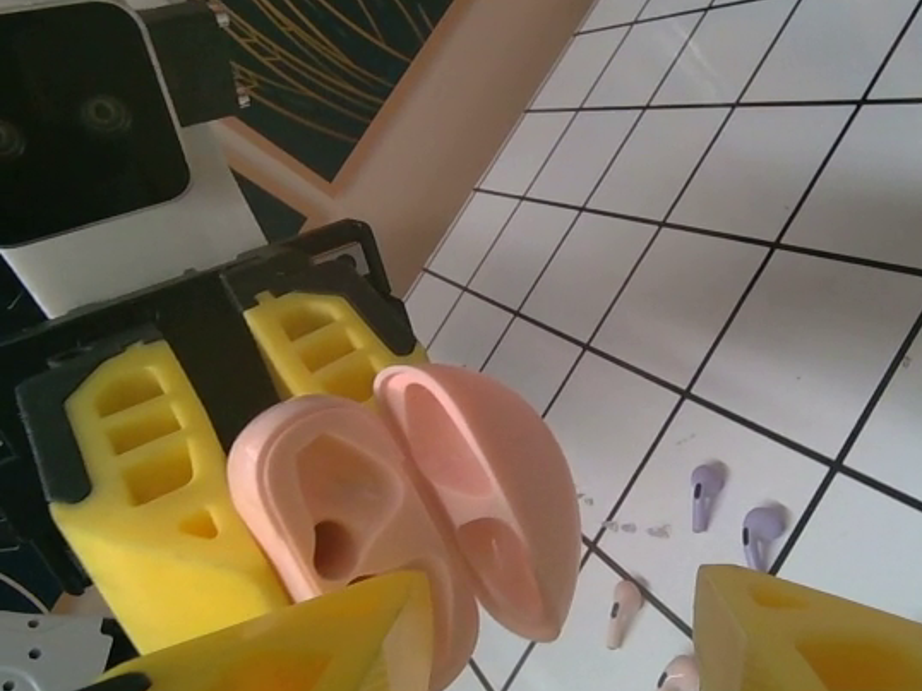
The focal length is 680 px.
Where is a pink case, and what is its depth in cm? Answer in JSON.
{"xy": [443, 479], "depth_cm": 10.5}
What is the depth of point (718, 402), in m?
0.364
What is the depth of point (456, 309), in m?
0.620
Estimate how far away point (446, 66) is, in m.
0.734
